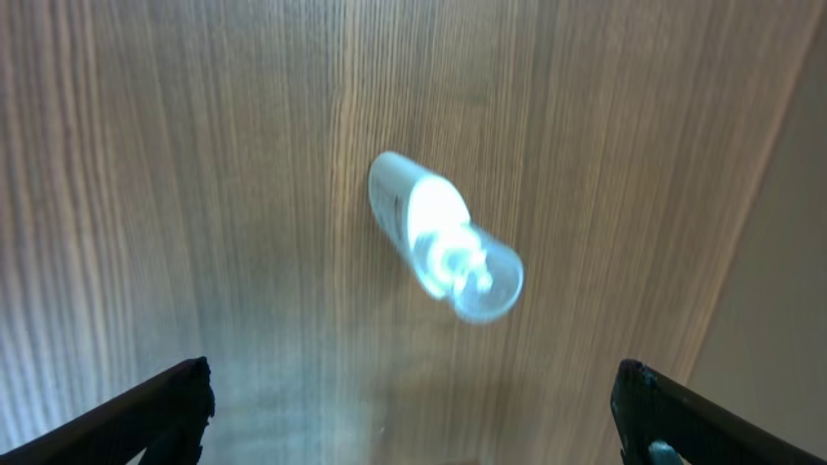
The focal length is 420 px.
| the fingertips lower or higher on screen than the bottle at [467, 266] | lower |
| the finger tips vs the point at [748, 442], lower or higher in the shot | higher |
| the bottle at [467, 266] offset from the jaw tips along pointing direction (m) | 0.071 |
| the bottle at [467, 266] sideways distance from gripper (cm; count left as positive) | -2.1 |
